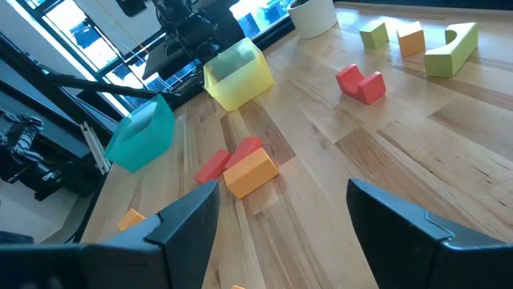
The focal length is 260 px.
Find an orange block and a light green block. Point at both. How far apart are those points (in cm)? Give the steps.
Orange block: pixel (253, 171), depth ≈ 31.3 cm
Light green block: pixel (446, 57), depth ≈ 28.0 cm
Offset across the image ≈ 24.5 cm
Depth offset = 31.3 − 28.0 = 3.3 cm
Straight-line distance = √(offset across the image² + depth offset²) = √(24.5² + 3.3²) = 24.7 cm
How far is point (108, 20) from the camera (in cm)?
311.0
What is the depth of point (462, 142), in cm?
23.3
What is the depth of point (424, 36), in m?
0.376
